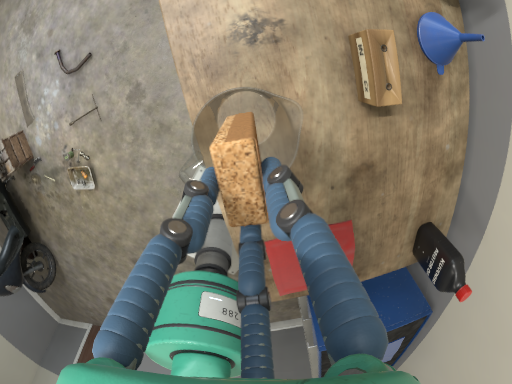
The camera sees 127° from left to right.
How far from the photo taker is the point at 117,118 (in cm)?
117.3

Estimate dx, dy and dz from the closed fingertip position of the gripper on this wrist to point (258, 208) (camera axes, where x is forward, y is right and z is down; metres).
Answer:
(-0.013, 0.010, 0.010)

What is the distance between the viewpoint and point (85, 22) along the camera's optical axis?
0.853 m

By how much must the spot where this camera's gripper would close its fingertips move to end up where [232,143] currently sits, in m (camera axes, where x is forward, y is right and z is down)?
(-0.033, -0.006, -0.030)

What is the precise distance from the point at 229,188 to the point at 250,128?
0.044m

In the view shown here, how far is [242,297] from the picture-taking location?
0.385 ft

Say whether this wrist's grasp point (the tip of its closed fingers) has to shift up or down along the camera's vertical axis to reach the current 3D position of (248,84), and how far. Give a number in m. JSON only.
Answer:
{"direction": "up", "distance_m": 0.176}

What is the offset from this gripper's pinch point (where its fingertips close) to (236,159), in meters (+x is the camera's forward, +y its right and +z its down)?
(-0.029, -0.003, -0.021)

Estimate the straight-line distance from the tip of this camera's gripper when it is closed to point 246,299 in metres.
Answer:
0.077

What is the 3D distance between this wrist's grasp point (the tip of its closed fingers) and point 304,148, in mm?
265

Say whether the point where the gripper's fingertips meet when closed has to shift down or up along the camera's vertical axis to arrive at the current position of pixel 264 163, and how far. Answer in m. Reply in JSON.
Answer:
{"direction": "up", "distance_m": 0.021}

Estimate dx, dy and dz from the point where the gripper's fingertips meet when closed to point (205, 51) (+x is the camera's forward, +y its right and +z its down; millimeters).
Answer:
(150, -73, -227)

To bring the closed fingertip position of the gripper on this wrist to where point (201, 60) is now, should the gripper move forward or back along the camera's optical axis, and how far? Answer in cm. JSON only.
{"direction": "forward", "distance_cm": 15.7}

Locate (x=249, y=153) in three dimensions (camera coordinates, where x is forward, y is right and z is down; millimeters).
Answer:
(136, -4, -23)

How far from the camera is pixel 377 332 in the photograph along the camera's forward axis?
40 mm

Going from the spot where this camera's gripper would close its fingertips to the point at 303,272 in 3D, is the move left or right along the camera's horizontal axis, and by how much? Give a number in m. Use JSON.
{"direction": "right", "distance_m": 0.024}

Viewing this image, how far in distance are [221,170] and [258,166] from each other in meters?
0.023

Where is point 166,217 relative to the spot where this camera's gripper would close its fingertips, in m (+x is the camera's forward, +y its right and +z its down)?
(1.345, -0.614, 0.176)

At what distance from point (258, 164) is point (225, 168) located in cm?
2.1

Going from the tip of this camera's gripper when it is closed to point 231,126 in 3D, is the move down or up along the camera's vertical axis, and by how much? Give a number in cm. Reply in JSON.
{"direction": "up", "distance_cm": 5.1}
